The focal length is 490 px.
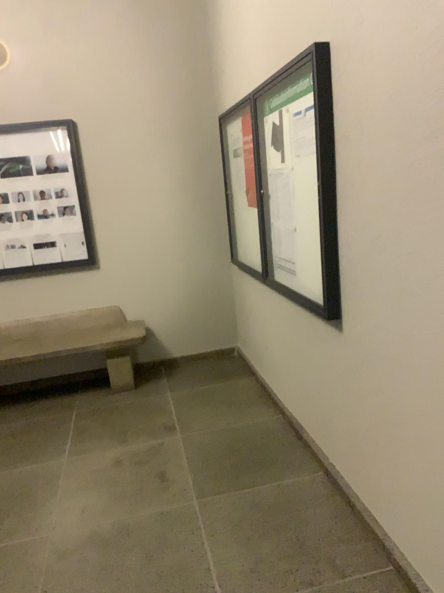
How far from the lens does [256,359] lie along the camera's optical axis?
3762 millimetres

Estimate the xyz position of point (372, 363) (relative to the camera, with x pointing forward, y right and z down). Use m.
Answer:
(1.93, 0.59, 0.29)

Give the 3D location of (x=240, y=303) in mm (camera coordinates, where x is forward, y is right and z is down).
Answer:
(4133, 163, 113)

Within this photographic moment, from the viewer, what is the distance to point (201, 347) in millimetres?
4430

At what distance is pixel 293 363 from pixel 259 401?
706 millimetres

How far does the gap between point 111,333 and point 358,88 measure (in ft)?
9.02

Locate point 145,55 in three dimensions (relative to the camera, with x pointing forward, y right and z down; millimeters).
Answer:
(3855, -588, -1828)

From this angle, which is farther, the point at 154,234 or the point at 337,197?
the point at 154,234

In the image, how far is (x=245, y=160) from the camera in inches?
139

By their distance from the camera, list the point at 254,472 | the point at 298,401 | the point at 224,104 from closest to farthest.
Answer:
the point at 254,472 < the point at 298,401 < the point at 224,104

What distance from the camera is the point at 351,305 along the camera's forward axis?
6.70 feet

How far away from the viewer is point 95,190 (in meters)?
3.97

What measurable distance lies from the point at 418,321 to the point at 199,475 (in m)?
1.57

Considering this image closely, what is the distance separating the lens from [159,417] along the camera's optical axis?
3365 mm

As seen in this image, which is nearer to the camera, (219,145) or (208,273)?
(219,145)

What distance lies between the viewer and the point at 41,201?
3904 mm

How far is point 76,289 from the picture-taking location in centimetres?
409

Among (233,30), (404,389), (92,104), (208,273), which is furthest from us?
(208,273)

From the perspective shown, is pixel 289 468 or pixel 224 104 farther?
pixel 224 104

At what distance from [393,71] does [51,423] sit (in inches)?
119

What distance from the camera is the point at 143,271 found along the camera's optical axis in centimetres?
417

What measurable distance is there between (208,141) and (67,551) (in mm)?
3106

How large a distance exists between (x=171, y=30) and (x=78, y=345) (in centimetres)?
254
